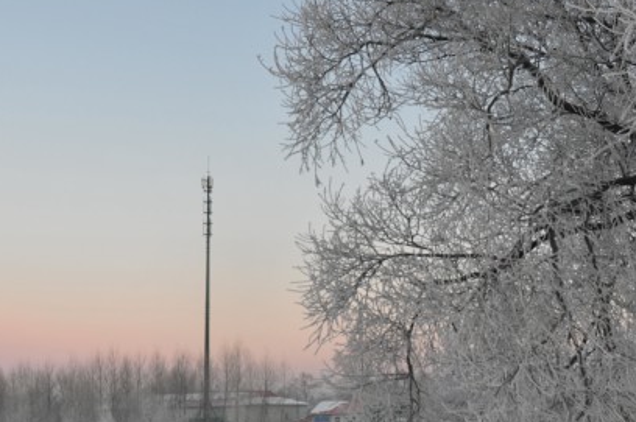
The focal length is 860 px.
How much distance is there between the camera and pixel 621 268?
813cm

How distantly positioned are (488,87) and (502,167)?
4.13 ft

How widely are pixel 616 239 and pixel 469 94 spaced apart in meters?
2.10

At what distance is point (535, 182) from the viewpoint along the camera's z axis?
810 cm

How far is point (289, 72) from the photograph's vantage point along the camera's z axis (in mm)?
10423

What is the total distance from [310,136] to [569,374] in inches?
179

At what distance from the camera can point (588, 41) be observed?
28.6ft

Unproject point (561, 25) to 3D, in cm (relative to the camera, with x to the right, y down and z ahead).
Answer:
(252, -191, 884)

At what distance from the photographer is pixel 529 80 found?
9.40 meters

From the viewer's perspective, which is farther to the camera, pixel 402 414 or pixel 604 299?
pixel 402 414

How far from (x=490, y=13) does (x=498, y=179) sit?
1.87m

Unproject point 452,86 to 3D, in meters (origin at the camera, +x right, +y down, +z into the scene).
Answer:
(1.45, -1.33, 9.23)

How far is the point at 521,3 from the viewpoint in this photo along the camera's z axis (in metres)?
8.95

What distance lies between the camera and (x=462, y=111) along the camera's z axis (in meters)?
8.93

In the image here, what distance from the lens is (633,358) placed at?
7.44 m

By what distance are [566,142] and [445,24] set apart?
6.28 ft

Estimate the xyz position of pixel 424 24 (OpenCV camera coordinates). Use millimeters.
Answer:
(1201, -2070, 9700)

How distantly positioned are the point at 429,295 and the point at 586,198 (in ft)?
5.90

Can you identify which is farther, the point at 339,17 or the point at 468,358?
the point at 339,17

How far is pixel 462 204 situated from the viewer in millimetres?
8231
